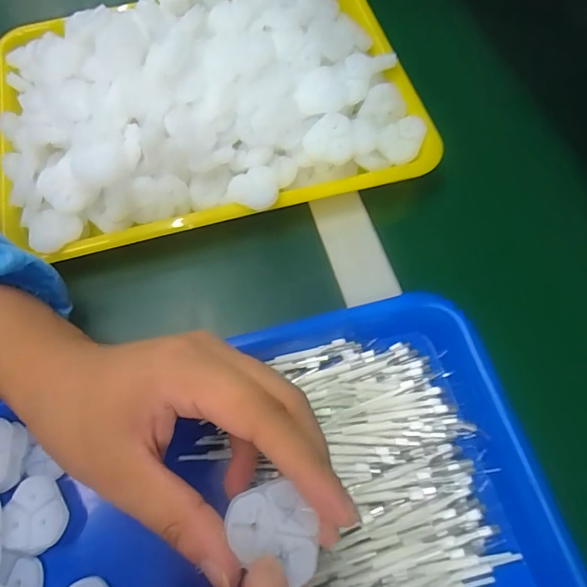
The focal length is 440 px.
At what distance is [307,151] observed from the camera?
32.1 centimetres

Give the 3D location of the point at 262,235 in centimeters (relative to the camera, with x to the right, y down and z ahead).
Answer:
(-2.4, -4.4, 32.6)

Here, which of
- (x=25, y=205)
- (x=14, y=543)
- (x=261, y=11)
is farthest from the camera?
(x=261, y=11)

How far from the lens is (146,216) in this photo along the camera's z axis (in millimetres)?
313

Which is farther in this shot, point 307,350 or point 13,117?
point 13,117

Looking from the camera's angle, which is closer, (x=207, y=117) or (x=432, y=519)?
(x=432, y=519)

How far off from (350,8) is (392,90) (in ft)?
0.389

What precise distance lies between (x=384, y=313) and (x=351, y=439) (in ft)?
0.265

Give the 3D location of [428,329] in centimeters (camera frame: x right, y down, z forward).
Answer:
(8.6, 2.2, 29.8)

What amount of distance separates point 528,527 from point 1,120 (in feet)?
1.476

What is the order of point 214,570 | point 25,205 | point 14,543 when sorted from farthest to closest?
point 25,205
point 14,543
point 214,570

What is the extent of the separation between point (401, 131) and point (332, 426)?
0.223 metres

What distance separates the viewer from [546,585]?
261mm

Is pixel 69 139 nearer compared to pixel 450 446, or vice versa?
pixel 450 446

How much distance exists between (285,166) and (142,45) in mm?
141

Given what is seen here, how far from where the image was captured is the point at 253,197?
31.6 centimetres

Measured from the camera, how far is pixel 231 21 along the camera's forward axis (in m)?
0.330

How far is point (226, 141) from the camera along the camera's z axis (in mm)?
324

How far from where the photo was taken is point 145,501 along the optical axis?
175mm

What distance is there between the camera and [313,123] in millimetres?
324

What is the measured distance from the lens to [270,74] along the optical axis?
32.3 cm

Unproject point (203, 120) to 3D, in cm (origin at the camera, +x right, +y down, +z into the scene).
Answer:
(-6.7, -12.8, 31.5)

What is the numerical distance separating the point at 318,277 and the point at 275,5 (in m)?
0.221
